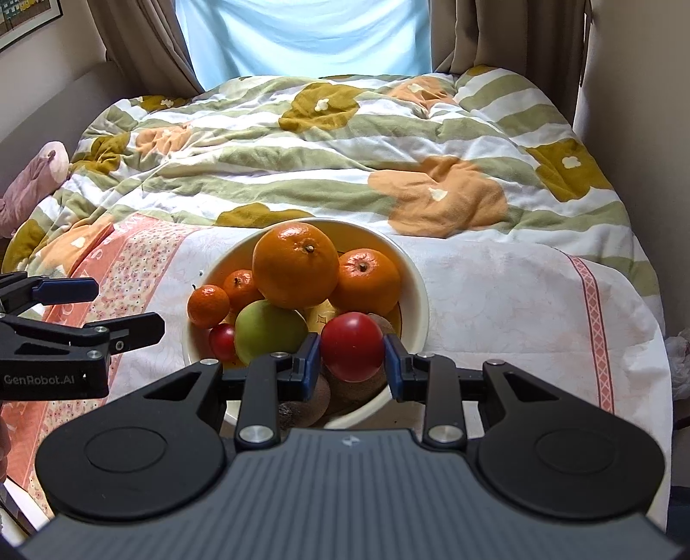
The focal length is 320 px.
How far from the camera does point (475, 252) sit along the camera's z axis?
299 mm

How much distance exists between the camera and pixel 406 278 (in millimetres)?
251

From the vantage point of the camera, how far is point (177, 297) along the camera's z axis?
0.30 m

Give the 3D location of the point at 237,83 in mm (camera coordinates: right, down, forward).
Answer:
(-444, -725, 1088)

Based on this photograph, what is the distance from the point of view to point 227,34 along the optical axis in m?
1.15

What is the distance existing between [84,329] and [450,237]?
55.3cm

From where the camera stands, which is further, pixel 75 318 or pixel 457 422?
pixel 75 318

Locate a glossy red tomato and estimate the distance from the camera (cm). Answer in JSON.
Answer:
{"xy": [352, 344], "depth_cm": 12.9}

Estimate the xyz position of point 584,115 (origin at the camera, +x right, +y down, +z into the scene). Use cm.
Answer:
(90.0, -56.8, 87.8)

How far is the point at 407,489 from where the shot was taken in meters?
0.04

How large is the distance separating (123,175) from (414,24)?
1.26m

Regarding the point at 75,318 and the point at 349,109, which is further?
the point at 349,109

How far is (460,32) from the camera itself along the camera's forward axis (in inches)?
31.64

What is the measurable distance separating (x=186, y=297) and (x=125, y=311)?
0.09 metres

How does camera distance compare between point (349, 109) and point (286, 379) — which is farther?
point (349, 109)

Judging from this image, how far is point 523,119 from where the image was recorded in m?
0.74

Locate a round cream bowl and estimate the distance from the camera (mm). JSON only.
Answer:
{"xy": [416, 297], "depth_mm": 237}

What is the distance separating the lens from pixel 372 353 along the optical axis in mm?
130

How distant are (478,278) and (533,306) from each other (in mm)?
59
